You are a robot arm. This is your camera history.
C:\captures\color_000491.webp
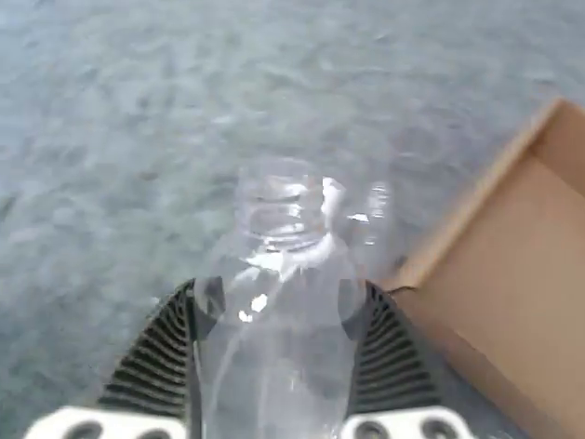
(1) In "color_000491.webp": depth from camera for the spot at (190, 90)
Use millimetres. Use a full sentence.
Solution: The spot at (190, 90) has a depth from the camera of 288 millimeters.
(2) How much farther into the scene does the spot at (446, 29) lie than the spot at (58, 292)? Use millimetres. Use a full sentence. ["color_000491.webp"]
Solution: The distance from the camera to the spot at (446, 29) exceeds that to the spot at (58, 292) by 105 millimeters.
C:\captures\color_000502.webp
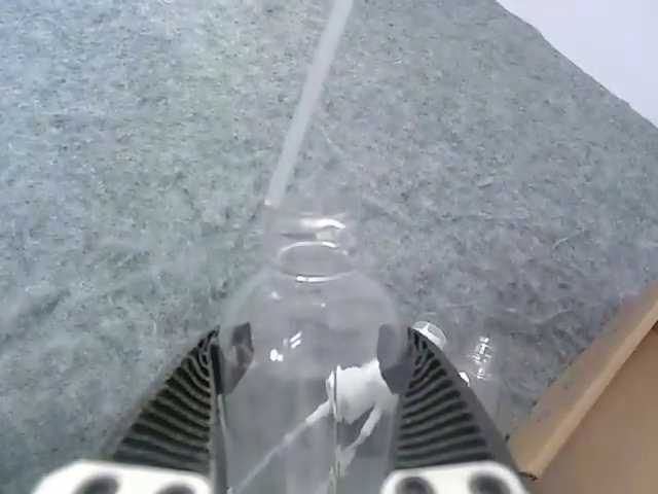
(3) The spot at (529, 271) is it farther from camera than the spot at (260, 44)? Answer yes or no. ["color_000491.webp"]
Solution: no
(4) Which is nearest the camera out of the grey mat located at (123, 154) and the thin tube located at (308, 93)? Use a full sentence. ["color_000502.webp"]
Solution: Between the grey mat located at (123, 154) and the thin tube located at (308, 93), the lens is nearest to the grey mat.
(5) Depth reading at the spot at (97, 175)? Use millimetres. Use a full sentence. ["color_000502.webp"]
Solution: From the lens, the spot at (97, 175) is about 277 millimeters away.
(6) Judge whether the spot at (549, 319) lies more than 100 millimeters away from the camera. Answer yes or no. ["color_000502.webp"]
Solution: yes
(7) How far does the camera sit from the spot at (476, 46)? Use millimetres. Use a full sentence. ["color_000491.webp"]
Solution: The camera sees the spot at (476, 46) at a depth of 333 millimeters.
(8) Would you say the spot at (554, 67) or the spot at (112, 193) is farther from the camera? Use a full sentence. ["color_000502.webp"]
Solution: Ranking the spot at (554, 67) and the spot at (112, 193) by depth, the farther comes out as the spot at (554, 67).
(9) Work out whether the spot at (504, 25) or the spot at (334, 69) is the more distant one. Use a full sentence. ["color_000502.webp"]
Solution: When the spot at (504, 25) and the spot at (334, 69) are compared by camera distance, the farther is the spot at (504, 25).
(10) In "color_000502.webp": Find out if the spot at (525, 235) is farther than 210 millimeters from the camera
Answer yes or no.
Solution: yes
